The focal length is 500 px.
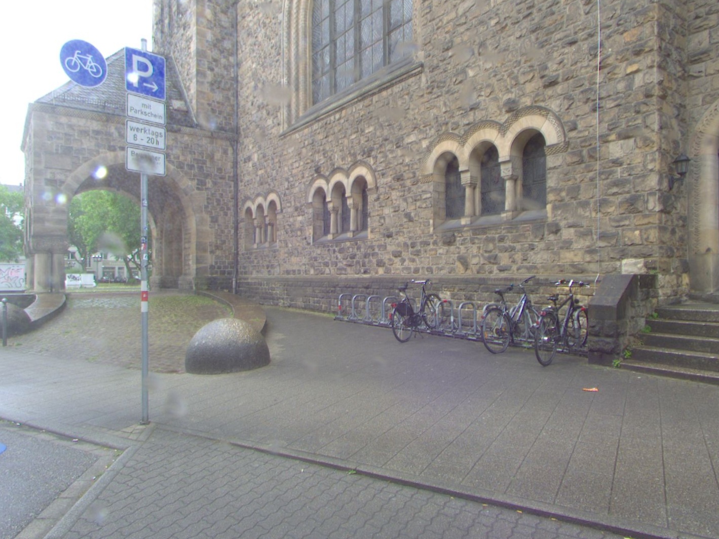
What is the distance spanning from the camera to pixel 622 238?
789 cm

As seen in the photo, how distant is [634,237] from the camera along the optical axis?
773cm

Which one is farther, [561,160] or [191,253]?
[191,253]

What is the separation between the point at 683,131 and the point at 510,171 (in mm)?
2805

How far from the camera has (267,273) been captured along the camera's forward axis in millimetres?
18204

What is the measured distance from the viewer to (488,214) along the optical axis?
1047 centimetres

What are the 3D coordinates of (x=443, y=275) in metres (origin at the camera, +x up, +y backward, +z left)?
(-0.12, -11.02, -1.84)

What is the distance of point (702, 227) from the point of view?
313 inches

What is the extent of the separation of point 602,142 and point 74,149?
16467 mm

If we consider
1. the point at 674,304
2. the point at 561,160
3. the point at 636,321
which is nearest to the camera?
the point at 636,321

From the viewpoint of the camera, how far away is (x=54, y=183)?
653 inches

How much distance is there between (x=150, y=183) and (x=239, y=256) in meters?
5.45

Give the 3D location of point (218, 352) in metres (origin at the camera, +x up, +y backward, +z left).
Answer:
(-1.15, -7.15, 2.05)

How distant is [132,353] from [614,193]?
861cm

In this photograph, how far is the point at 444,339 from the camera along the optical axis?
378 inches

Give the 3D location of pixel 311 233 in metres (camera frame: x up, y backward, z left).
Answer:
(1.08, -15.59, 1.50)

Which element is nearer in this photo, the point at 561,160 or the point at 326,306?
the point at 561,160

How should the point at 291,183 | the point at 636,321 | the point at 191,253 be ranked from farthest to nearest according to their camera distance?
1. the point at 191,253
2. the point at 291,183
3. the point at 636,321

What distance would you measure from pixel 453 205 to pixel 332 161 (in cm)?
478

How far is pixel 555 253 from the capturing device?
8815mm

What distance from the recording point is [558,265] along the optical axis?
28.8 ft

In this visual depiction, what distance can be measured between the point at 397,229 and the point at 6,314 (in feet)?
28.4

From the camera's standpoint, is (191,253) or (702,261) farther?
(191,253)
